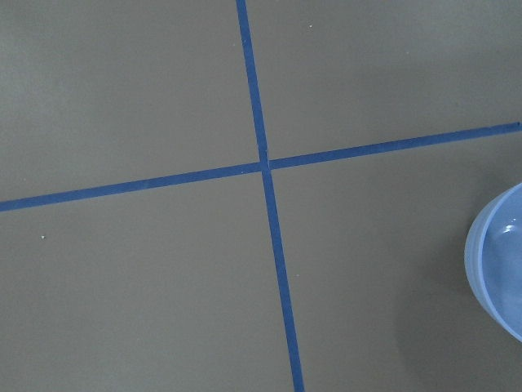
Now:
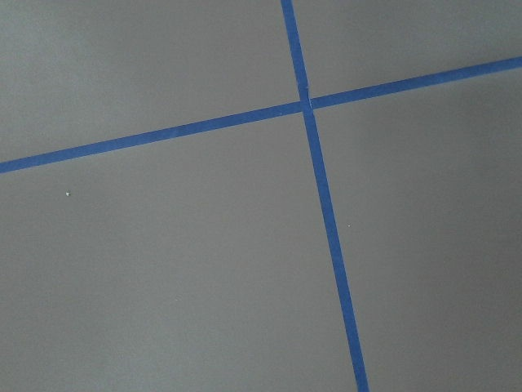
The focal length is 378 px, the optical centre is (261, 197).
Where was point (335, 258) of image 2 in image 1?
[286, 304]
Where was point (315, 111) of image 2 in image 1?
[272, 171]
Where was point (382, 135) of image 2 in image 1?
[330, 196]
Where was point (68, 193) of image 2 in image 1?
[43, 237]
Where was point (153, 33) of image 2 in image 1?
[131, 94]
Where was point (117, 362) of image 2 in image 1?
out of view
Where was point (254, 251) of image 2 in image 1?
[213, 295]
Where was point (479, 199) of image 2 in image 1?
[413, 256]
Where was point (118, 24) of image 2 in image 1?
[100, 84]
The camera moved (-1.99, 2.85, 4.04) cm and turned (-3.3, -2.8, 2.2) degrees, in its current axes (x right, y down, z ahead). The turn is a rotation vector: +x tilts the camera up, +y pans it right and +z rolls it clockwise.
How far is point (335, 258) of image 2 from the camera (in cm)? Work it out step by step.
Same point in image 1: (286, 304)
Lens distortion: small
With the camera's turn undone = (286, 304) rotated by (3.3, 2.8, -2.2) degrees = (308, 280)
Shift in x = 308 - 335 = -27 px
Pixels from centre = 308 - 261 = 47 px
Depth = (focal length × move right - pixels from centre × move ahead) / shift = (378 × (-1.99) - 47 × 4.04) / (-27) = (-752.22 - 189.88) / (-27) = -942.1 / (-27) = 34.9 cm
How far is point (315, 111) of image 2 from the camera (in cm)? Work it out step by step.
Same point in image 1: (272, 171)
Lens distortion: small
With the camera's turn undone = (272, 171) rotated by (3.3, 2.8, -2.2) degrees = (289, 148)
Shift in y = 148 - 111 = 37 px
Pixels from centre = 148 - 197 = -49 px
Depth = (focal length × move down - pixels from centre × move ahead) / shift = (378 × 2.85 - (-49) × 4.04) / 37 = (1077.3 - (-197.96)) / 37 = 1275.26 / 37 = 34.5 cm
